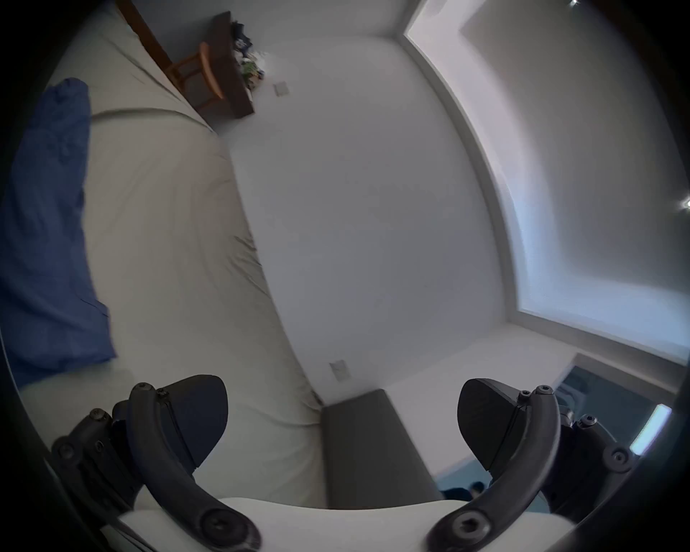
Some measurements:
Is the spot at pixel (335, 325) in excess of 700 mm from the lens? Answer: Yes
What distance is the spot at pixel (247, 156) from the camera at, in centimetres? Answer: Approx. 111.5 cm
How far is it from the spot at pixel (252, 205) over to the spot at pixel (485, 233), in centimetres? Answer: Approx. 179.8 cm
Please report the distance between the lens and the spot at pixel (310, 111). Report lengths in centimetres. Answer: Approx. 112.7 cm
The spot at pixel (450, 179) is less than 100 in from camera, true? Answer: Yes
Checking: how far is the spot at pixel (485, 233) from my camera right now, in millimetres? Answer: Approx. 1438 mm
